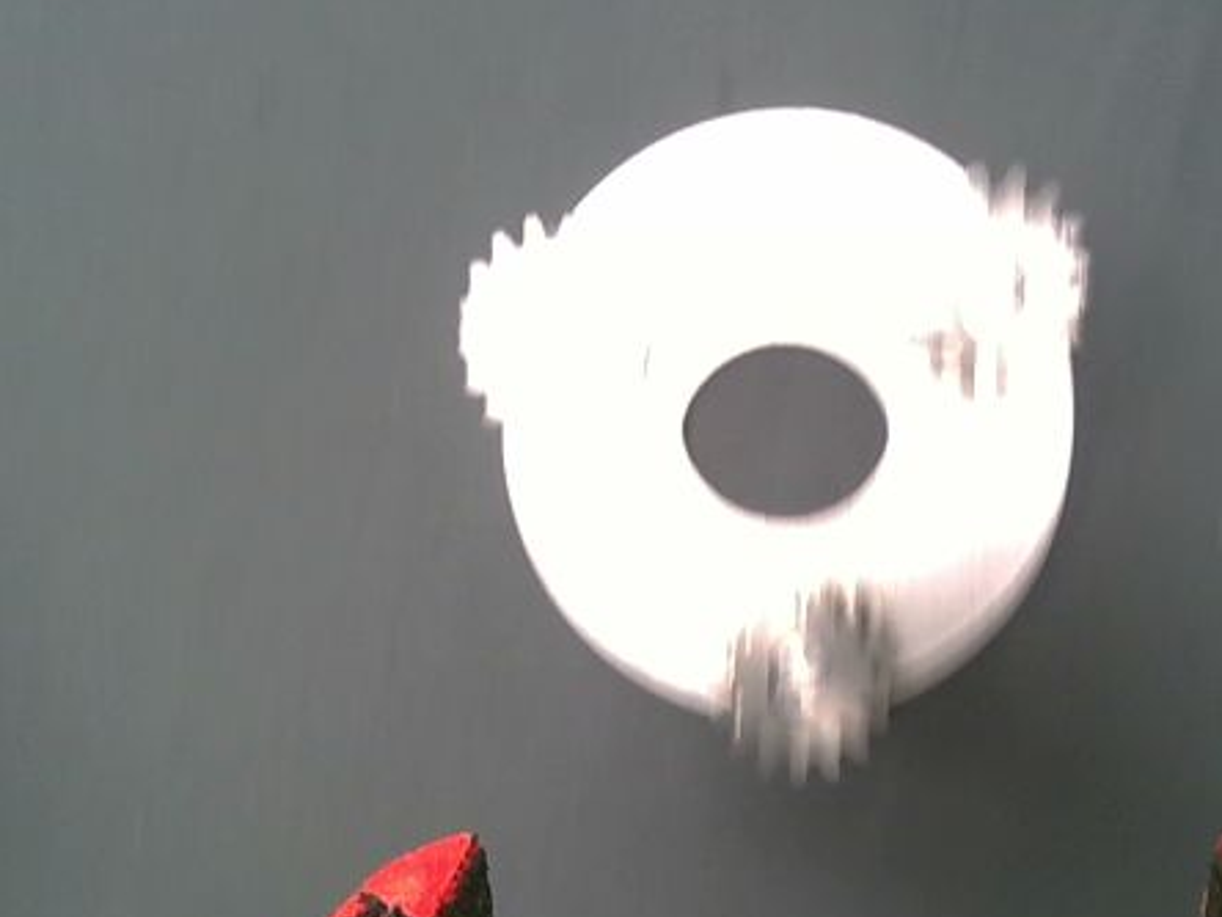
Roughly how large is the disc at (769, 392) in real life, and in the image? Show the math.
Physical span ≈ 15.0 cm
Edge pixels: (527, 227), (1037, 574)
Span in the image = √((1037 − 527)² + (574 − 227)²) = 617 px
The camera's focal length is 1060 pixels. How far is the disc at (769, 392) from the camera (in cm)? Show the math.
Distance = focal length × physical span ÷ span in the image = 1060 × 15.0 ÷ 617 = 25.8 cm
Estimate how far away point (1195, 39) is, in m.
0.242
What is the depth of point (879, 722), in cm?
27.3
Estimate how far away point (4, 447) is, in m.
0.278
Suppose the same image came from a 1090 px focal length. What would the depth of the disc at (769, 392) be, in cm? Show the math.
Distance = focal length × physical span ÷ span in the image = 1090 × 15.0 ÷ 617 = 26.5 cm
